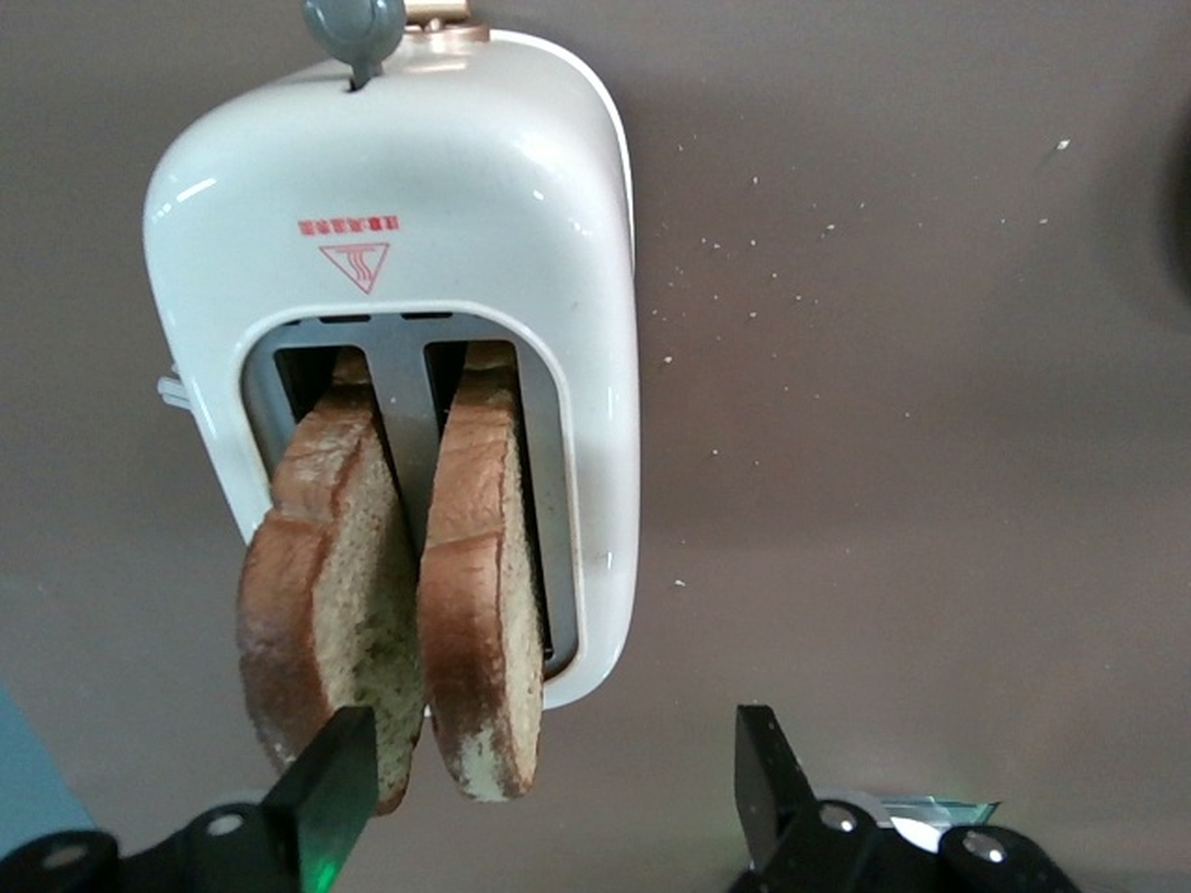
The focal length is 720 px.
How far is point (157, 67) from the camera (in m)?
0.296
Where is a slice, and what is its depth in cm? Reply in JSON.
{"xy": [477, 590], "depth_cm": 16.2}
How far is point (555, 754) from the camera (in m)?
0.561
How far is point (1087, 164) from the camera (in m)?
0.320
